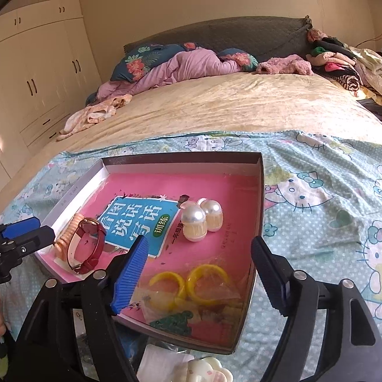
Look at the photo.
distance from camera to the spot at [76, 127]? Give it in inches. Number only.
33.8
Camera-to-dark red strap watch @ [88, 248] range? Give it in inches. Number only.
8.1
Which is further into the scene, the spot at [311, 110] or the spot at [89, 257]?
spot at [311, 110]
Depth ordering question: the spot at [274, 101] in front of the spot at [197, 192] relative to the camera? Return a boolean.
False
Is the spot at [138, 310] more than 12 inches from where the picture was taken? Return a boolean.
False
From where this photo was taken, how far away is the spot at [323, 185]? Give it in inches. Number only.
7.9
